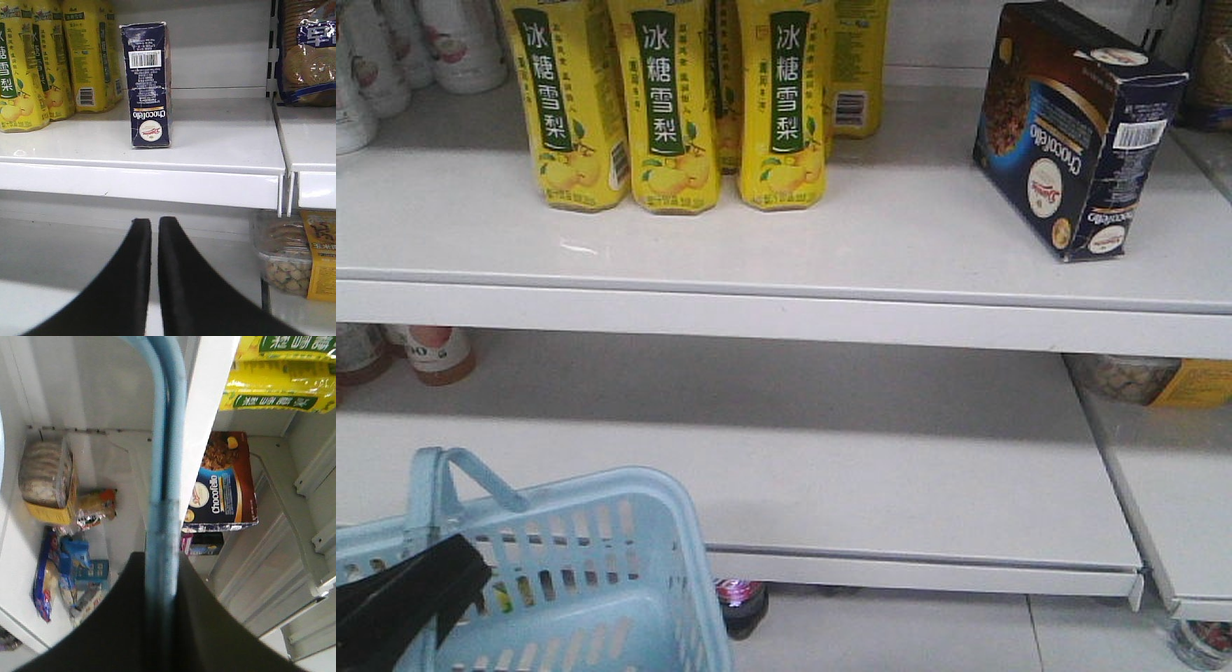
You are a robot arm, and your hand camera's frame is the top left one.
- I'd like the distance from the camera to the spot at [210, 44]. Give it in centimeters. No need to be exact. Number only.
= 60
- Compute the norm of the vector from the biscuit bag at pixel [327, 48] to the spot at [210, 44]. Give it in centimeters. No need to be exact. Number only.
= 20
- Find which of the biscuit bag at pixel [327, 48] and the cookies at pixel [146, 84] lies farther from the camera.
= biscuit bag
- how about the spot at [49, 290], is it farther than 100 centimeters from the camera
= nope
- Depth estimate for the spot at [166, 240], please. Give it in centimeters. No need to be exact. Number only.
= 10
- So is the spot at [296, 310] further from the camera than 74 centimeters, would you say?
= nope
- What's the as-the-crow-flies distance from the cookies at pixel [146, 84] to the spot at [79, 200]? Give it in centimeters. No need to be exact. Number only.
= 50
